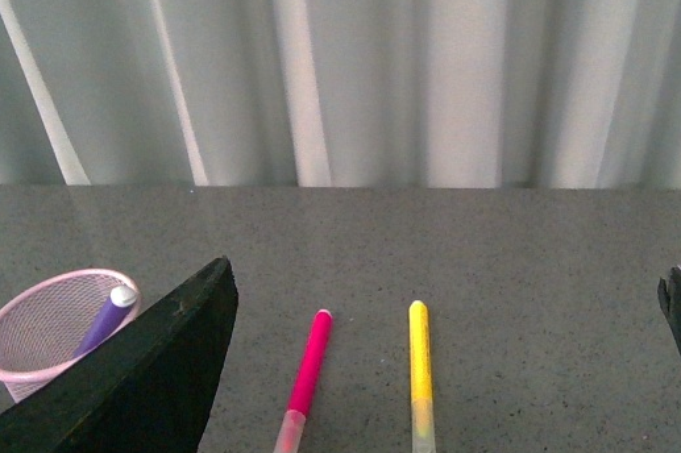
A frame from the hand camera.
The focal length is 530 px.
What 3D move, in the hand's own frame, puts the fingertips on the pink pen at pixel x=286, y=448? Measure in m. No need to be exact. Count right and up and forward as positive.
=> -0.09, -0.28, 0.13
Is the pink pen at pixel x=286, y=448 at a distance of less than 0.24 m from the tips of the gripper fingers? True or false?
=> False.
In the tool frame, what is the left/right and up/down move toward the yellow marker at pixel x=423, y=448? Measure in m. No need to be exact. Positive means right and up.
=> 0.01, -0.28
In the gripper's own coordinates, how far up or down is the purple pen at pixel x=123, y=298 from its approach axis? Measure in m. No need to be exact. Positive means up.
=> -0.18
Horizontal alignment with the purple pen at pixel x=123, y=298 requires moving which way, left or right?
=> left
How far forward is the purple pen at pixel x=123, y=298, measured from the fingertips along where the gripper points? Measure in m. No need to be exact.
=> 0.17
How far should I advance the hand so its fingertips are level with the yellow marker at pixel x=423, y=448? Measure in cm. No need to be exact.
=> 13
